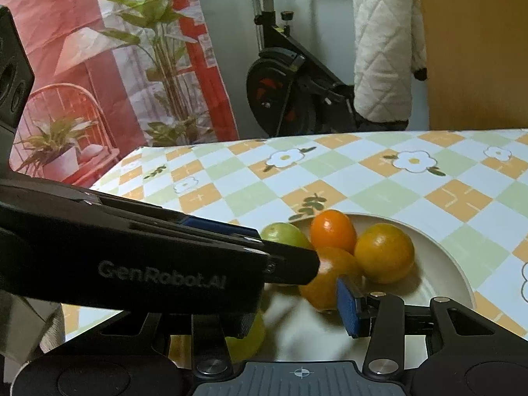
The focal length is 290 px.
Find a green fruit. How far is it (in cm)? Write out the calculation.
Pixel: (286, 233)
Opposite edges: (263, 228), (307, 237)
Span in the image = √((307 − 263)² + (237 − 228)²) = 45 px
Real span ≈ 3.3 cm
Depth = focal length × real span / span in the image = 290 × 3.3 / 45 = 21.3 cm
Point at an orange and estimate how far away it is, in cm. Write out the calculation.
Pixel: (384, 251)
Opposite edges: (359, 265), (411, 240)
Span in the image = √((411 − 359)² + (265 − 240)²) = 58 px
Real span ≈ 3.9 cm
Depth = focal length × real span / span in the image = 290 × 3.9 / 58 = 19.5 cm
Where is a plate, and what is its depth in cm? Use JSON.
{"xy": [299, 333], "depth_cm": 18.9}
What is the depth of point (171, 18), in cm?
81.0
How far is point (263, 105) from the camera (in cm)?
132.7
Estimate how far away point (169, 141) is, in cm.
100.5
